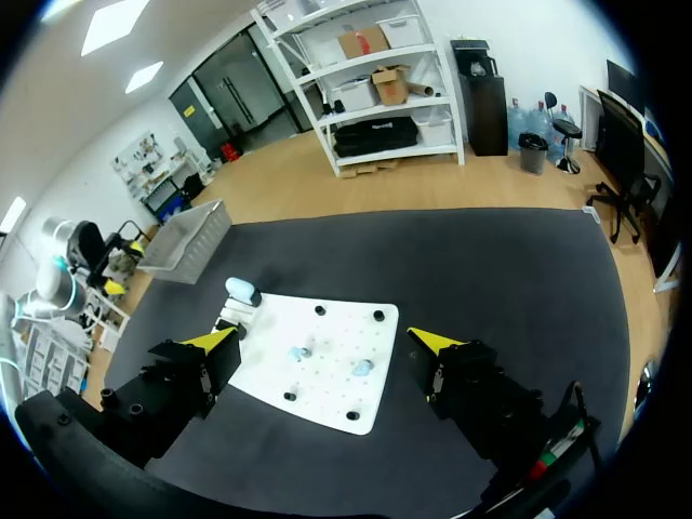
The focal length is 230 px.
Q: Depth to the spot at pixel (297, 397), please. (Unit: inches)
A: 9.2 inches
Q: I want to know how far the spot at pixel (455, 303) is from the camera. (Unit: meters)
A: 0.243 meters
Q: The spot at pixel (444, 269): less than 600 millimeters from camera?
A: Yep
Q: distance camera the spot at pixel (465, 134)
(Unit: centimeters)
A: 171.2 centimeters
